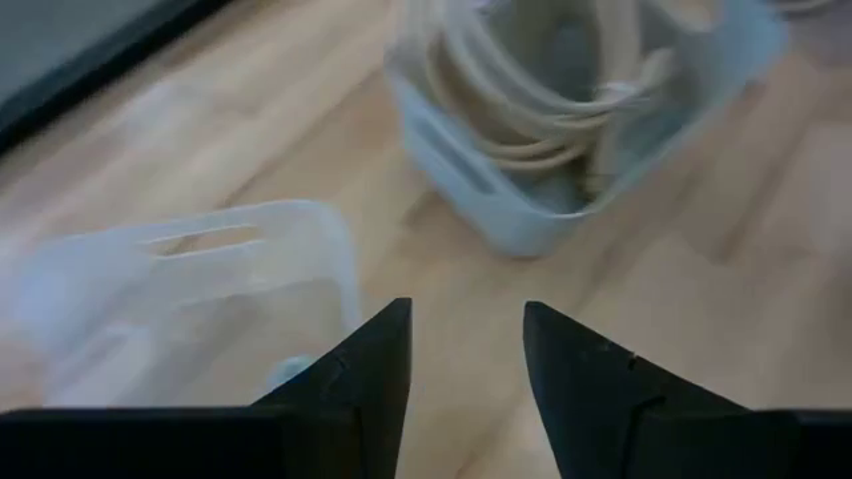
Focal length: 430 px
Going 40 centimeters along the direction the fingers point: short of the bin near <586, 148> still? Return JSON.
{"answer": false}
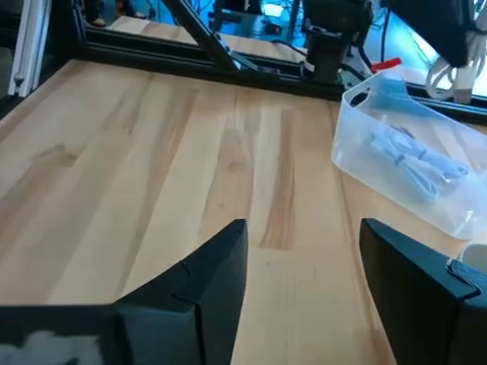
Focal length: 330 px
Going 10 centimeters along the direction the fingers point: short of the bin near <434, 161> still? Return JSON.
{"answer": true}
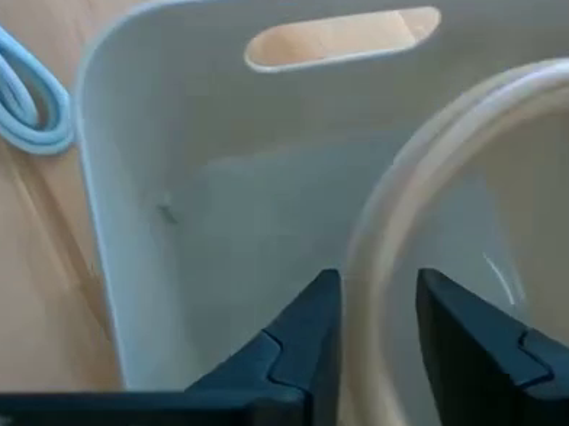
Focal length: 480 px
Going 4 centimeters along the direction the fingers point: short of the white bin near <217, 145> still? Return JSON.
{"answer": true}
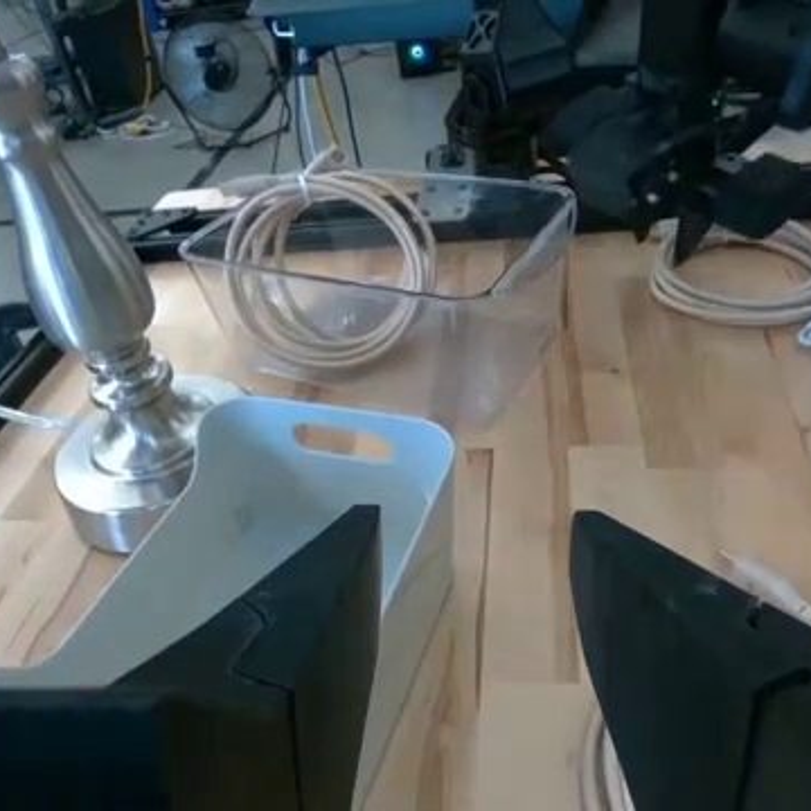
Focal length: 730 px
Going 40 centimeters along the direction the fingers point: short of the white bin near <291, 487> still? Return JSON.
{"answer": false}
